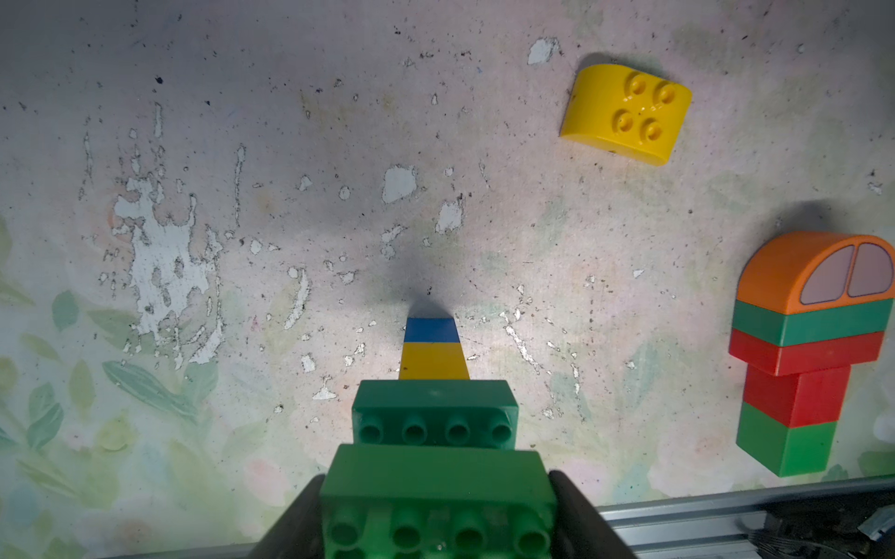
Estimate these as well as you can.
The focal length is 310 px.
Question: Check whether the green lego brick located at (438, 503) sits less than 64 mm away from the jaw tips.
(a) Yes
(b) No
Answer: a

